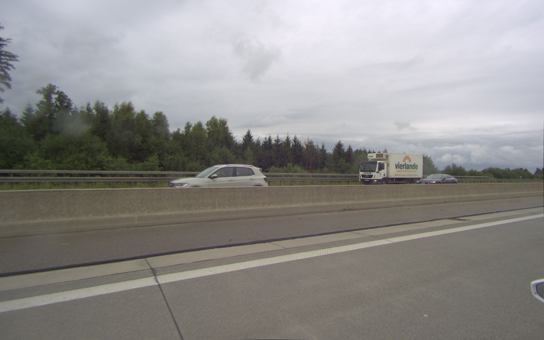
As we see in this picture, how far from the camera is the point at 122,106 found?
4677 cm

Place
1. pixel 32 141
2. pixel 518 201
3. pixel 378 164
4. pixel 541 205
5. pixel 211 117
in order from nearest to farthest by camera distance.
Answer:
1. pixel 541 205
2. pixel 518 201
3. pixel 378 164
4. pixel 32 141
5. pixel 211 117

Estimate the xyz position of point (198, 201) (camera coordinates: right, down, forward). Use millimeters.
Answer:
(-2069, 777, 7665)

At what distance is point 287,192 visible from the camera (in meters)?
9.18

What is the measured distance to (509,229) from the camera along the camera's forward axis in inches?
304

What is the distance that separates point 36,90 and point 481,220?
81.4m

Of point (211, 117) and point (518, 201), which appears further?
point (211, 117)

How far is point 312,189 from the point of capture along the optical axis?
977cm

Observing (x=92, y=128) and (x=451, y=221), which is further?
(x=92, y=128)

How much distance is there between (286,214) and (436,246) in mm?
4178

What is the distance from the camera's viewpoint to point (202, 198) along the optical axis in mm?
7673

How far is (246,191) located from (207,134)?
47.0 m

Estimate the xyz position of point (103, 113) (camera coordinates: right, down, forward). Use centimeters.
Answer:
(-2804, -922, 4597)

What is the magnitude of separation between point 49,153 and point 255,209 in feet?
129

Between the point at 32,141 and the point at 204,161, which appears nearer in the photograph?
the point at 32,141

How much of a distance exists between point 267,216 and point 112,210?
4028 mm

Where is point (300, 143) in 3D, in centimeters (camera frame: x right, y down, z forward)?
(680, -725, 7292)

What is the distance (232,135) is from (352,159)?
35.4 metres

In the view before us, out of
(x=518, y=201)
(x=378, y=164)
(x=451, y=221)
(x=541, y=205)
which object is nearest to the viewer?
(x=451, y=221)

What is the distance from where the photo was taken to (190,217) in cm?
746

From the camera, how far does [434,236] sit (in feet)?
21.7

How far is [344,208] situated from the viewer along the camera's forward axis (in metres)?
10.2

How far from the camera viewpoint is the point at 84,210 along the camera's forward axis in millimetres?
6300
